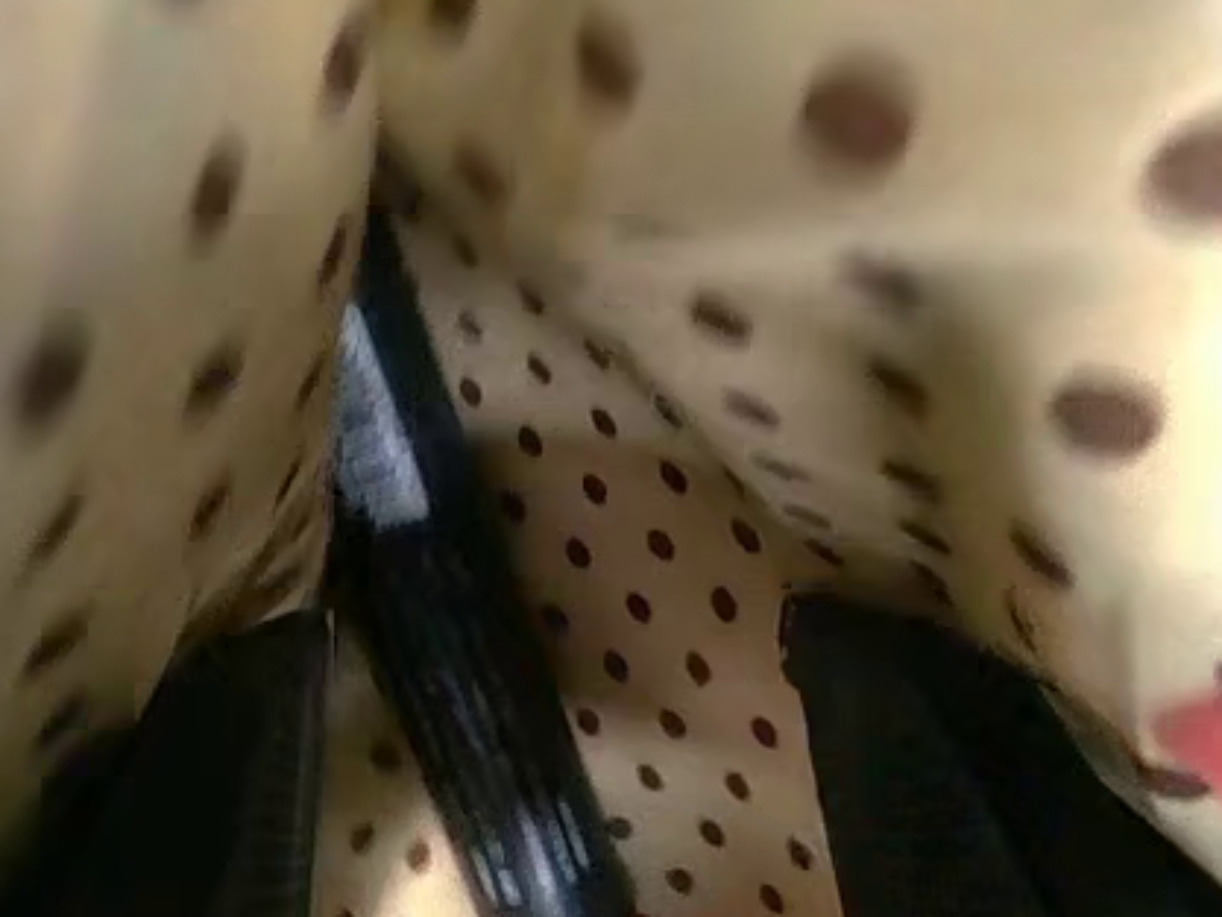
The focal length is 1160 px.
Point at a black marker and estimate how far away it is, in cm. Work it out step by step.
Position in the image: (455, 722)
Edges: (402, 731), (553, 675)
Size in pixels = √((553 - 402)² + (731 - 675)²) = 161 px
True size ≈ 1.7 cm
Depth = focal length × true size / size in pixels = 1160 × 1.7 / 161 = 12.2 cm
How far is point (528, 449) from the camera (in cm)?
11.1
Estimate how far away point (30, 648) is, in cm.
6.2
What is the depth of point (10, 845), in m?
0.07
